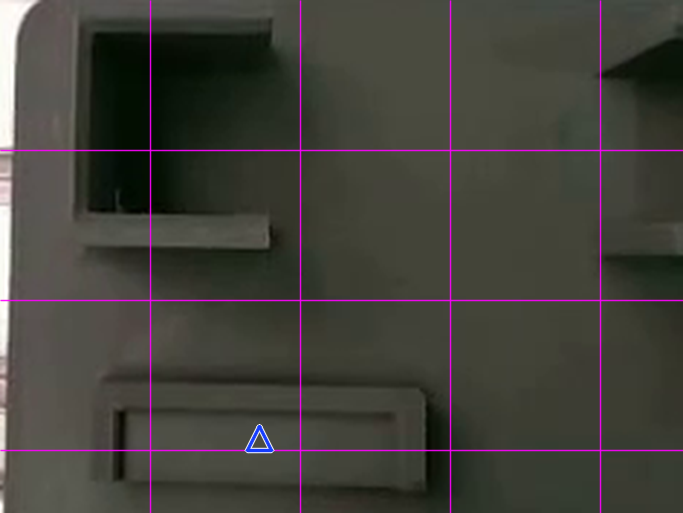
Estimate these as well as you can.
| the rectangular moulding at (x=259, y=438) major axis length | 0.056 metres |
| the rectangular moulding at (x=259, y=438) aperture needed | 0.019 metres |
